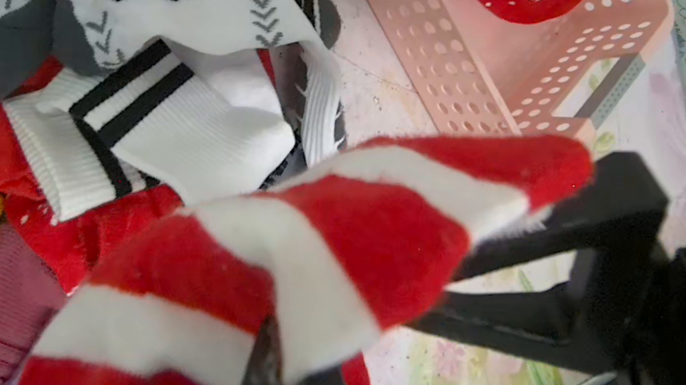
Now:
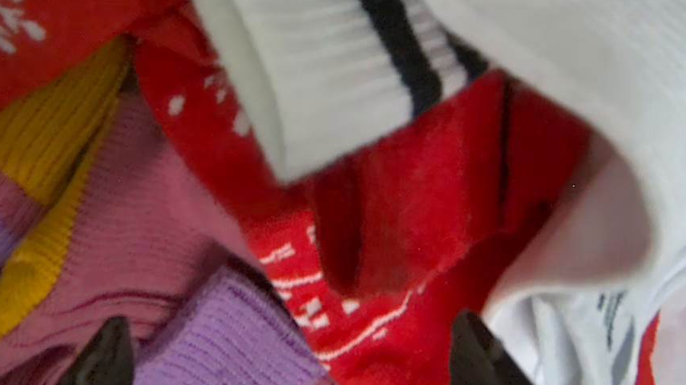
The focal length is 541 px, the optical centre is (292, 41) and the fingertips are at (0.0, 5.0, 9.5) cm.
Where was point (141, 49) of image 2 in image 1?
[8, 198]
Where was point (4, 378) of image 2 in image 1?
out of view
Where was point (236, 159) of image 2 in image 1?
[51, 237]
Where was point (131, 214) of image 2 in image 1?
[0, 283]
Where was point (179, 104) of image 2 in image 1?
[26, 218]
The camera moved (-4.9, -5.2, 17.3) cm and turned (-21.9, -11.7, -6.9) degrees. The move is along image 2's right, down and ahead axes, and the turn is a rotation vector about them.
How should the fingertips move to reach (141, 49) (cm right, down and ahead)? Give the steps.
In image 1: (8, 198)
Lens distortion: small, but non-square pixels can throw off triangulation
Depth ≈ 12.4 cm
Right of the camera = (x - centre x) · depth / focal length = (141 - 292) · 12.4 / 541 = -3.5 cm
Down from the camera = (y - centre y) · depth / focal length = (49 - 41) · 12.4 / 541 = 0.2 cm
Offset = (right, down, depth) - fingertips = (-3.5, 0.2, 12.4) - (0.0, 5.0, 9.5) = (-3.5, -4.8, 2.9) cm
Is that point where the fingertips would close? no
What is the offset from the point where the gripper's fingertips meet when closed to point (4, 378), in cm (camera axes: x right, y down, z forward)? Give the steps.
In image 1: out of view, so can't triangulate
Depth ≈ 13.3 cm
Right of the camera ≈ -7.1 cm
Down from the camera ≈ 7.8 cm
Offset = (right, down, depth) - fingertips = (-7.1, 7.8, 13.3) - (0.0, 5.0, 9.5) = (-7.1, 2.8, 3.8) cm
Is that point where the fingertips would close? no
